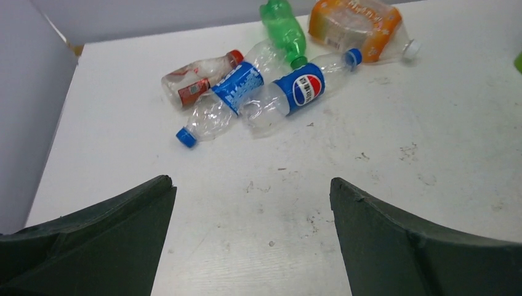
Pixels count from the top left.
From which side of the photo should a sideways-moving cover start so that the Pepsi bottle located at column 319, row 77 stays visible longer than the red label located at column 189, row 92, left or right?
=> left
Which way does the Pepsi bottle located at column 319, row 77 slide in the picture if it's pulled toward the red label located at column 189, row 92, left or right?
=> left
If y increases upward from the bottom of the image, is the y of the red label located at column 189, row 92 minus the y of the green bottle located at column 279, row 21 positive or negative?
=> negative
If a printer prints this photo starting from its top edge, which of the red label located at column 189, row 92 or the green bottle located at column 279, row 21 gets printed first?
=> the green bottle
